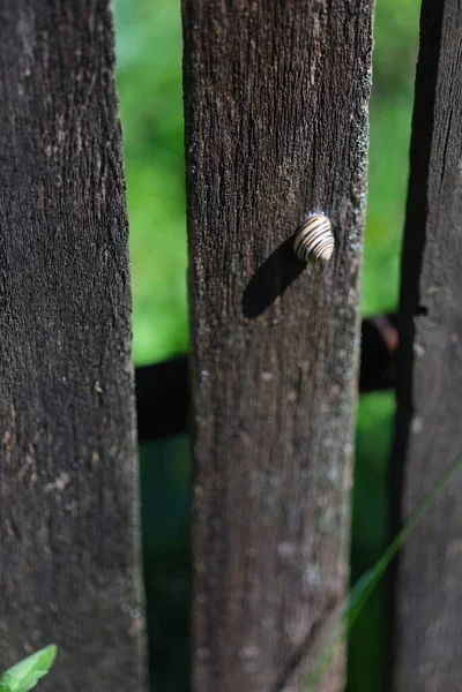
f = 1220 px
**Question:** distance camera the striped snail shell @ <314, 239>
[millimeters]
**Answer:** 475 mm.

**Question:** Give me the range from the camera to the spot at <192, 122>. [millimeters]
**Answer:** 449 mm.

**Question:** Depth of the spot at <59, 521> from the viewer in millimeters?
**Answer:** 518 mm.

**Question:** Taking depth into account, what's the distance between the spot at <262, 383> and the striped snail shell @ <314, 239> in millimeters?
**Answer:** 76 mm.

